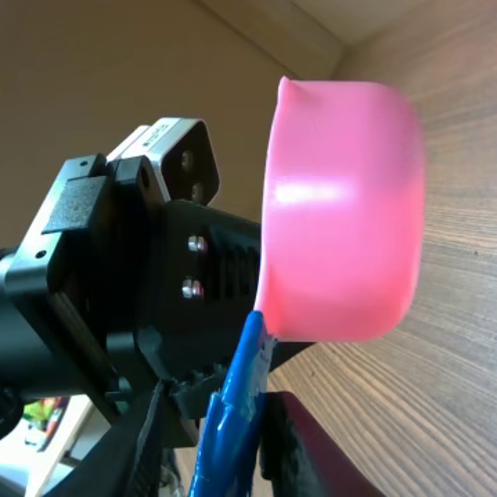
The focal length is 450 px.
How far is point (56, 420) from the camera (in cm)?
219.0
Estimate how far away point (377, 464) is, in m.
0.347
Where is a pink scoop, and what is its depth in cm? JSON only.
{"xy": [344, 186], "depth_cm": 10.0}
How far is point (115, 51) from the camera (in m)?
0.817
